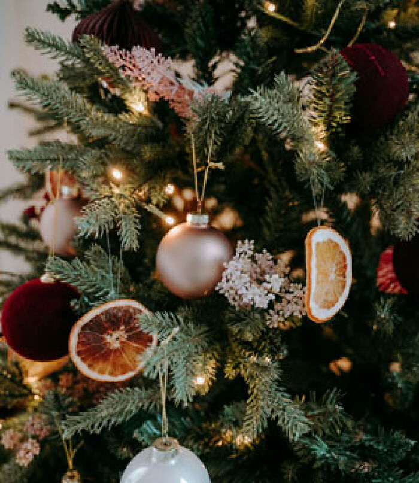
* **the white dried flower sprig near 262,285 width (real):** 48 millimetres.
* **the gold ornament hanger string near 164,382 distance to camera:** 508 millimetres.
* **the dried orange slice near 327,273 estimated length:** 72 millimetres.
* **the gold ornament hanger string near 164,382 actual length:** 84 millimetres.
* **length (the dark red velvet bauble near 375,87):** 68 millimetres.
